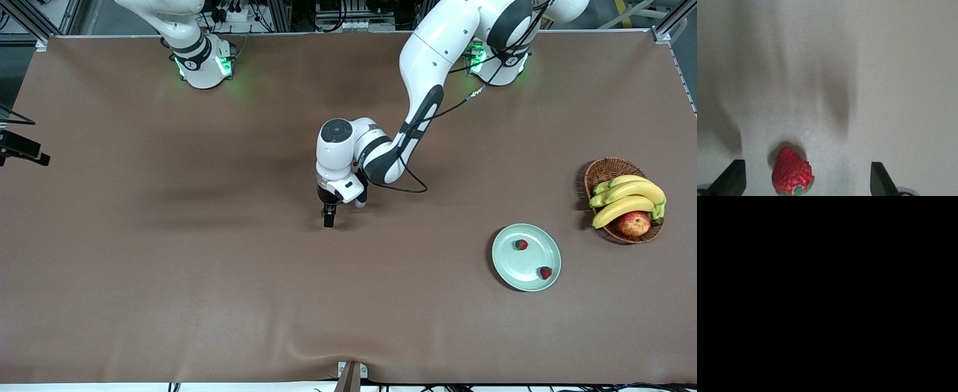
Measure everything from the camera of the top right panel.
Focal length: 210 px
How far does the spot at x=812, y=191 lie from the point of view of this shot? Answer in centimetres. Around 18.9 cm
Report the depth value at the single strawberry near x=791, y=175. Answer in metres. Around 0.152 m
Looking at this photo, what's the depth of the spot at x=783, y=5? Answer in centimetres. Around 14.2 cm
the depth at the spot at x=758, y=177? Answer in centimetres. Around 17.1 cm
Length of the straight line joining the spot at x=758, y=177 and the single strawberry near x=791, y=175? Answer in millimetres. Around 37 mm
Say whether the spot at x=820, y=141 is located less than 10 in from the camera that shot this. Yep
